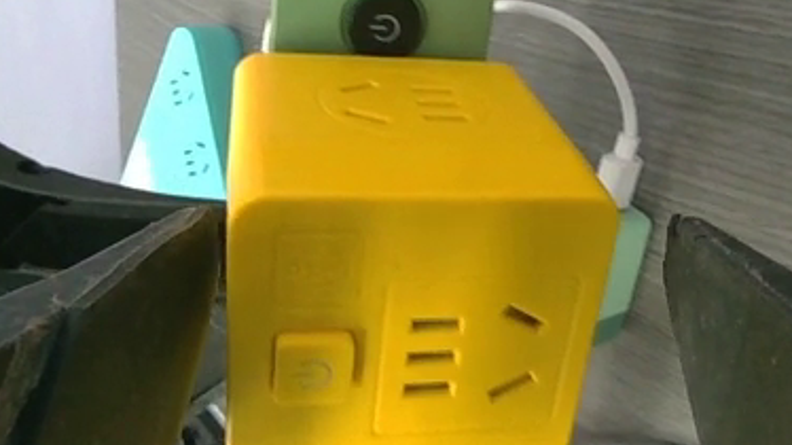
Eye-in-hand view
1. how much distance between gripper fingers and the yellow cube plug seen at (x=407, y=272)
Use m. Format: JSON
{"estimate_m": 0.031}
